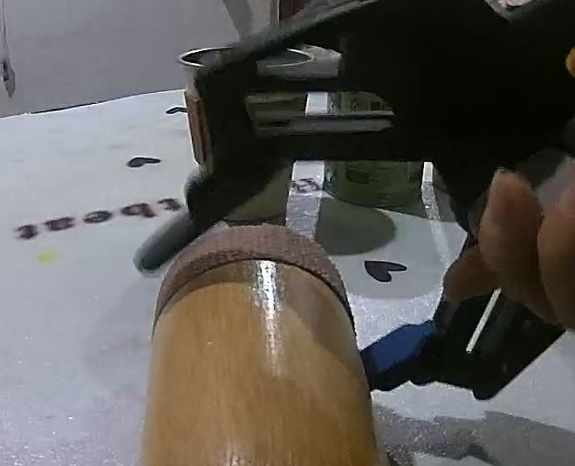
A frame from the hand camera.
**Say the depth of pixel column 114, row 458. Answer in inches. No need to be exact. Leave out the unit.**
9

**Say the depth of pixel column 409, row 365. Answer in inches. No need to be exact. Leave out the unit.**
9

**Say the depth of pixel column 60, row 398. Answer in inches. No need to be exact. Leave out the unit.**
10

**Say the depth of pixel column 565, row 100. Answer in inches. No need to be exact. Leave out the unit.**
7

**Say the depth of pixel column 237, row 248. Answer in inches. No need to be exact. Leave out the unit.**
7

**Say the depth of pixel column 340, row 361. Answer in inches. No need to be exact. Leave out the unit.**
6

